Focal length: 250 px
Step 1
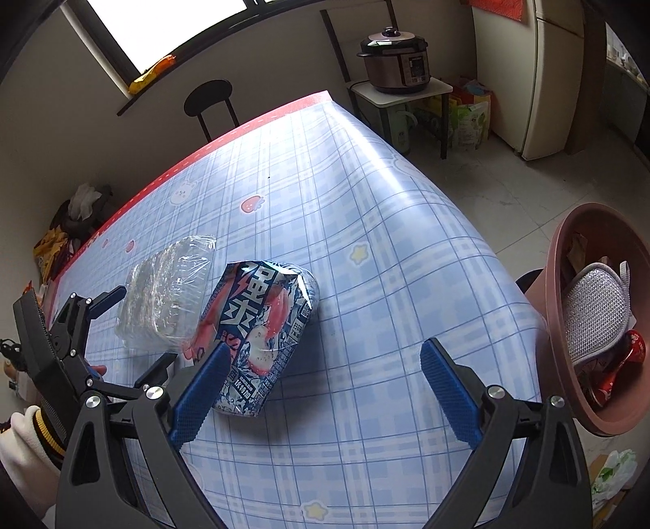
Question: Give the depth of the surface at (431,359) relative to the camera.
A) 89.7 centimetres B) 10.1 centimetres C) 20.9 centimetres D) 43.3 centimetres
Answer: B) 10.1 centimetres

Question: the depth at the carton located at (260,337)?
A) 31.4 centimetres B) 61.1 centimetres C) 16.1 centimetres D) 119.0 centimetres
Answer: C) 16.1 centimetres

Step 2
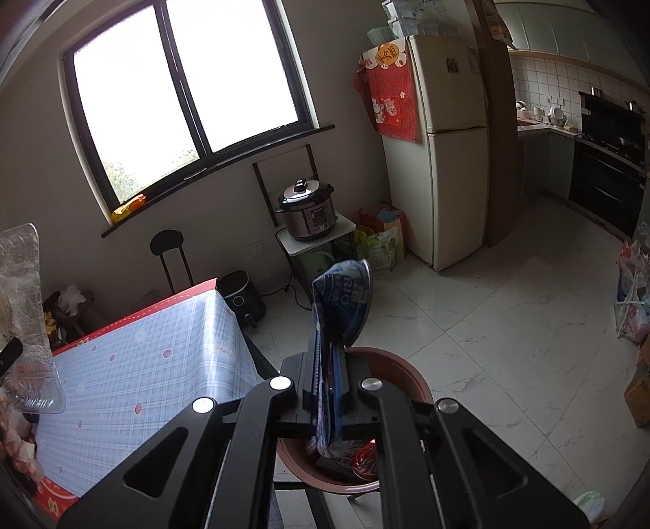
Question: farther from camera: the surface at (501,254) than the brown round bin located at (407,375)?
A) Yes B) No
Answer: A) Yes

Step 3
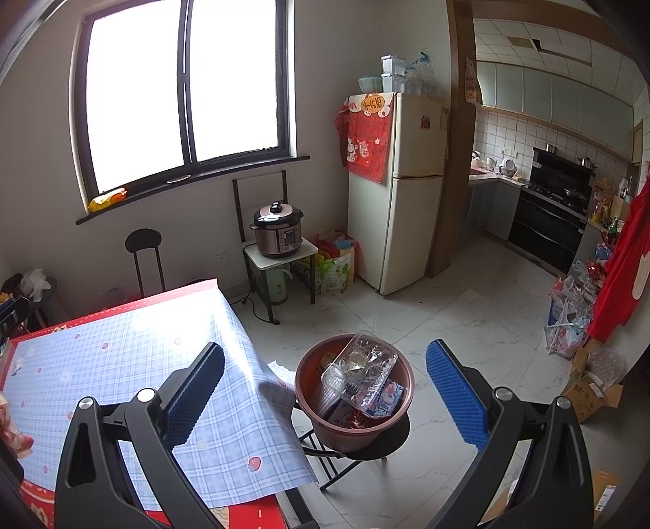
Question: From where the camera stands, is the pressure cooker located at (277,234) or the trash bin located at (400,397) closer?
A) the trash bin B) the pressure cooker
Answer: A) the trash bin

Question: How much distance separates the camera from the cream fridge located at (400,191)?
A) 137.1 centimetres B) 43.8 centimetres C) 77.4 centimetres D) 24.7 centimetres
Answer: A) 137.1 centimetres

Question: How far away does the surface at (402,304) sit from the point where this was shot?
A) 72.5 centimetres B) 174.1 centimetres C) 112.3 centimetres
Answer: B) 174.1 centimetres

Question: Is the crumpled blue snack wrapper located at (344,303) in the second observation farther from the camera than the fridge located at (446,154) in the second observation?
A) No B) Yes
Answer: A) No

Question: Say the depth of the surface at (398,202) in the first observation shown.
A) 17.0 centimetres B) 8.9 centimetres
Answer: A) 17.0 centimetres

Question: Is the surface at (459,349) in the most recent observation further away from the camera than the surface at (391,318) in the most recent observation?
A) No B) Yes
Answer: A) No

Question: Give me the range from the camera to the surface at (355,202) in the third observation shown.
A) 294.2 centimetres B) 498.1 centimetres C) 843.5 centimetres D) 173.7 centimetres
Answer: D) 173.7 centimetres

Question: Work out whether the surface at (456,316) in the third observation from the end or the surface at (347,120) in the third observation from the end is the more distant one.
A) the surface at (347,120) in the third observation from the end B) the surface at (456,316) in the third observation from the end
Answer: A) the surface at (347,120) in the third observation from the end

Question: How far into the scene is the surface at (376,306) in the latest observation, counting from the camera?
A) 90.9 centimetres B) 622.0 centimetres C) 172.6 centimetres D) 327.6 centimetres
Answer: C) 172.6 centimetres

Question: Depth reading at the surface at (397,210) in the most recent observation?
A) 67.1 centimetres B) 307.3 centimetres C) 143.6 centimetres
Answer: C) 143.6 centimetres

